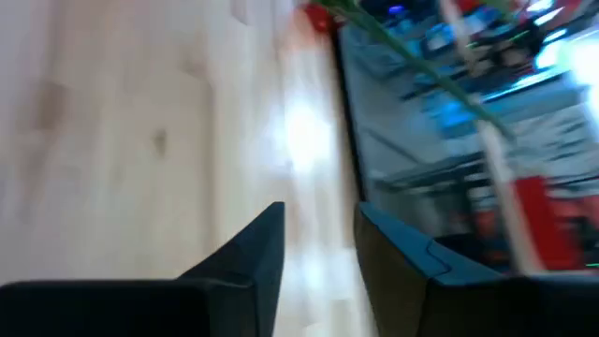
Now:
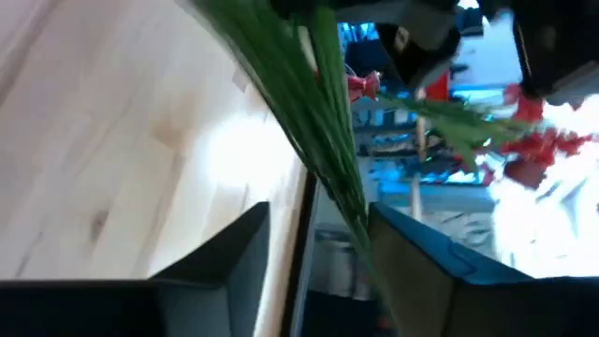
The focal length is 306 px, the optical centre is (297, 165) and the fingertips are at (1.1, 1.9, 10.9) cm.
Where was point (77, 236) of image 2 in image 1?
[147, 150]
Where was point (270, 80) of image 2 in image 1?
out of view
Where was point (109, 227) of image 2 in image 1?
[171, 145]
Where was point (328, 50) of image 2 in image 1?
out of view
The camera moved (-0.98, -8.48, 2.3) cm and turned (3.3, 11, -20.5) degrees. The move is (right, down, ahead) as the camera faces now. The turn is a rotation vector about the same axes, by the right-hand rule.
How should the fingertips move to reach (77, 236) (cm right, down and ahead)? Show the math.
Match in image 1: (147, 150)
Lens distortion: small
Corrected for the turn = (147, 150) rotated by (-3.3, -11, 20.5) degrees = (82, 98)
Disparity in y = 98 - 236 = -138 px
Pixels from centre = 98 - 165 = -67 px
Depth = (focal length * move down - pixels from centre * move ahead) / disparity = (306 * (-8.48) - (-67) * 2.3) / (-138) = (-2594.88 - (-154.1)) / (-138) = -2440.78 / (-138) = 17.7 cm
Right of the camera: about -12.9 cm
Down from the camera: about 4.2 cm
From the fingertips = (right, down, depth) - fingertips = (-12.9, 4.2, 17.7) - (1.1, 1.9, 10.9) = (-14.0, 2.3, 6.8) cm
If I closed now, would that point be between the fingertips? no
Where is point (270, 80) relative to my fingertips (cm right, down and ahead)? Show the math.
Match in image 1: out of view, so can't triangulate
Estimated depth: about 10.9 cm
Right of the camera = (x - centre x) * depth / focal length = (270 - 297) * 10.9 / 306 = -1.0 cm
Down from the camera = (y - centre y) * depth / focal length = (80 - 165) * 10.9 / 306 = -3.0 cm
From the fingertips = (right, down, depth) - fingertips = (-1.0, -3.0, 10.9) - (1.1, 1.9, 10.9) = (-2.1, -4.9, 0.0) cm
If I closed now, would that point be between the fingertips? no
